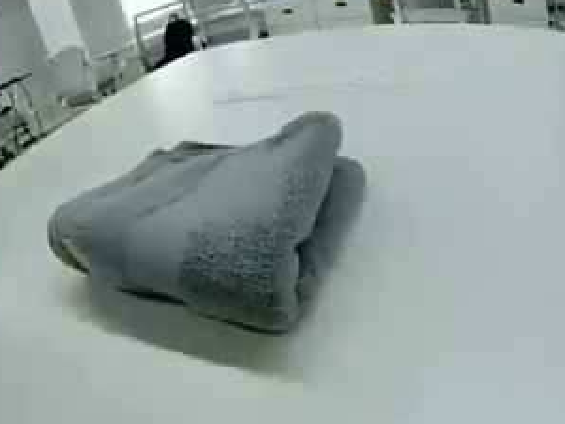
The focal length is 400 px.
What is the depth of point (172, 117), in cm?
58.7
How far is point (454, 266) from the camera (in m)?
0.207
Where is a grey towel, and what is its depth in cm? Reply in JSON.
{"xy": [223, 230], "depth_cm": 20.9}
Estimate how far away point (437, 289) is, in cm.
19.9
